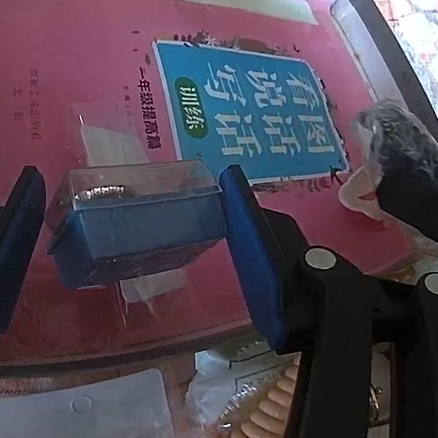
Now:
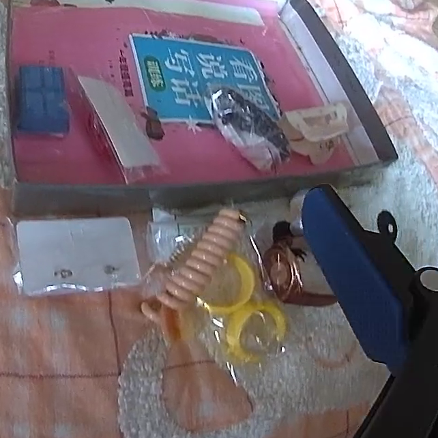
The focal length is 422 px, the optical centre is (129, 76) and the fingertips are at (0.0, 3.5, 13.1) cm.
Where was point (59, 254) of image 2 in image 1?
out of view
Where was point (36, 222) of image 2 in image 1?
[18, 397]
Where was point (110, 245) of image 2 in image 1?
[132, 415]
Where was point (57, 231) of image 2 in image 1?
[52, 406]
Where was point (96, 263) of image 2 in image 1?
out of view
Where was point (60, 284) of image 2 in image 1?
out of view
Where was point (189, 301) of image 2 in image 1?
out of view
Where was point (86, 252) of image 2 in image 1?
[97, 428]
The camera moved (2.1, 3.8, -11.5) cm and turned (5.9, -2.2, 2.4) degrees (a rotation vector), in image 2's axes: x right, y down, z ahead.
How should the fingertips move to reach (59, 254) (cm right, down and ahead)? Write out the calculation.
Same point in image 1: out of view, so can't triangulate
Depth by eye ~ 20.1 cm
Right of the camera ~ -3.6 cm
Down from the camera ~ 9.2 cm
From the fingertips = (right, down, depth) - fingertips = (-3.6, 9.2, 20.1) - (0.0, 3.5, 13.1) = (-3.6, 5.7, 7.0) cm
Would closing now pinch that exact spot? no
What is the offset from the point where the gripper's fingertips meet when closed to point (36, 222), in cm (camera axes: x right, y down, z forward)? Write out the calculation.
Same point in image 1: (18, 397)
Lens distortion: too large to triangulate
Depth by eye ~ 20.8 cm
Right of the camera ~ -4.9 cm
Down from the camera ~ 7.6 cm
From the fingertips = (right, down, depth) - fingertips = (-4.9, 7.6, 20.8) - (0.0, 3.5, 13.1) = (-4.9, 4.1, 7.7) cm
Would closing now pinch that exact spot? no
